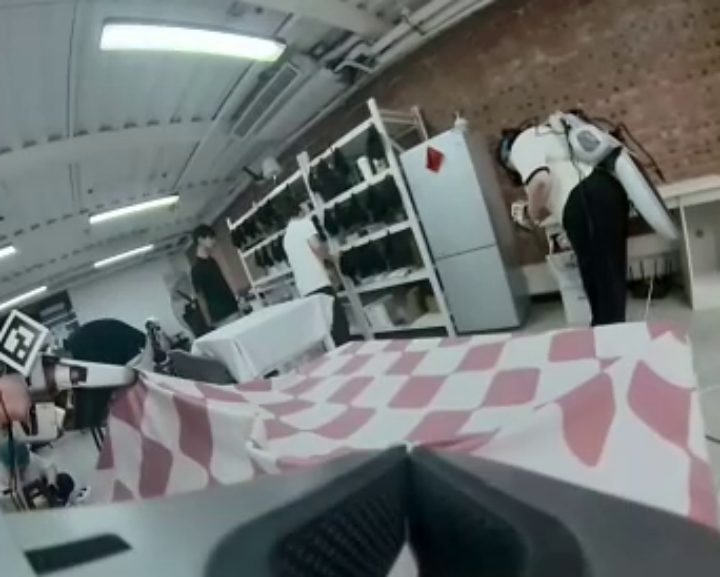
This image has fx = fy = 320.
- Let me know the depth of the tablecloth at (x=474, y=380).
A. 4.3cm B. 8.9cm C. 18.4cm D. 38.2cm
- D
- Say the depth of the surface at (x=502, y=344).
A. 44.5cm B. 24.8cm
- A
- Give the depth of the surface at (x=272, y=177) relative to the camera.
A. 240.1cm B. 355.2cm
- B
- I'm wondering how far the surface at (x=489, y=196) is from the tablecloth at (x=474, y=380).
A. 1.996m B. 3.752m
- A
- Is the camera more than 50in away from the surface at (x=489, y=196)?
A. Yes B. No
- A
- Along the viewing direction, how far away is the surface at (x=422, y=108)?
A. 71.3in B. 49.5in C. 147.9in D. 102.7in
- D
